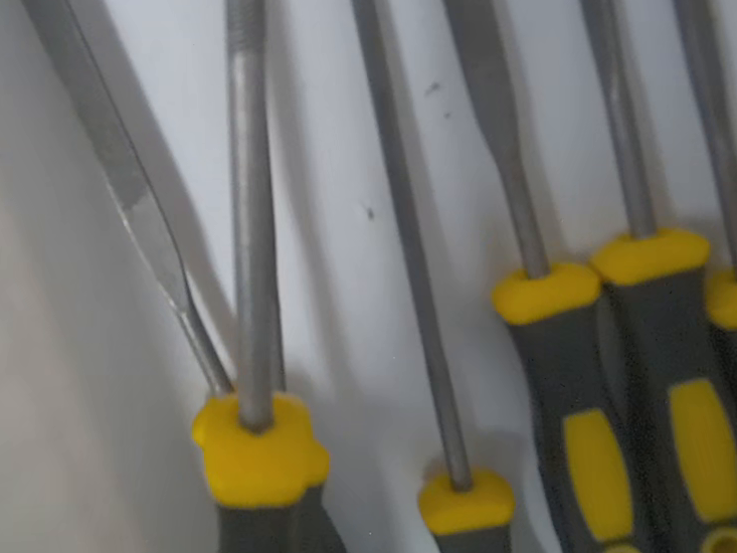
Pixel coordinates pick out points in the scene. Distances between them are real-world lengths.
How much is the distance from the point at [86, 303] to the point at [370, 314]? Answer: approximately 5.2 centimeters
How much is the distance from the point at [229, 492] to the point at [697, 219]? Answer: approximately 9.0 centimeters
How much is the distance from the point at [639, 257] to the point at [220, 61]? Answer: approximately 7.6 centimeters
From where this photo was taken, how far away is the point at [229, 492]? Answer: approximately 8.2 centimeters
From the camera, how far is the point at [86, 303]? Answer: approximately 11.6 centimeters
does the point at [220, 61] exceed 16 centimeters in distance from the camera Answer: nope
